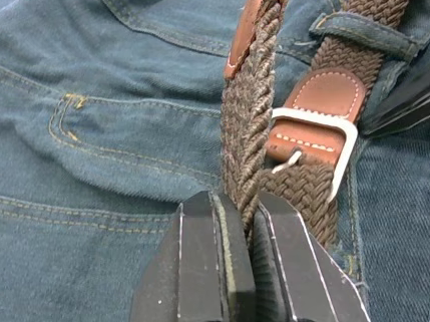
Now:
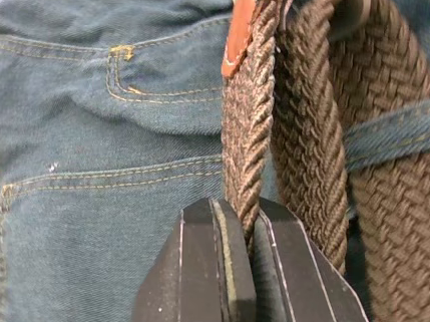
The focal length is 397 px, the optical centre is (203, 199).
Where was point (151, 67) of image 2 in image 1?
[94, 121]
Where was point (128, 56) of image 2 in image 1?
[78, 105]
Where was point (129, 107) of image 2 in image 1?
[61, 149]
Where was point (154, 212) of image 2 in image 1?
[49, 250]
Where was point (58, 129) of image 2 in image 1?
out of view
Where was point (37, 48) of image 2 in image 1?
out of view
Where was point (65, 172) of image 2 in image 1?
out of view
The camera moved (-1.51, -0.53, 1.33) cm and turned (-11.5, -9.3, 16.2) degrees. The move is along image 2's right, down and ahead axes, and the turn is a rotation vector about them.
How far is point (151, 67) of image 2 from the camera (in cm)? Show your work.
Same point in image 1: (94, 121)
Lens distortion: small
Without the rotation = (94, 121) rotated by (11.5, 9.3, -16.2) degrees = (128, 65)
Disparity in x = 128 - 151 = -23 px
Pixels from centre = 128 - 203 = -75 px
Depth = (focal length · move right - pixels from centre · move ahead) / disparity = (397 · (-1.51) - (-75) · 1.33) / (-23) = (-599.47 - (-99.75)) / (-23) = -499.72 / (-23) = 21.7 cm
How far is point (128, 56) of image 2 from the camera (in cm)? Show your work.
Same point in image 1: (78, 105)
Lens distortion: small
Without the rotation = (78, 105) rotated by (11.5, 9.3, -16.2) degrees = (107, 54)
Disparity in x = 107 - 128 = -21 px
Pixels from centre = 107 - 203 = -96 px
Depth = (focal length · move right - pixels from centre · move ahead) / disparity = (397 · (-1.51) - (-96) · 1.33) / (-21) = (-599.47 - (-127.68)) / (-21) = -471.79 / (-21) = 22.5 cm
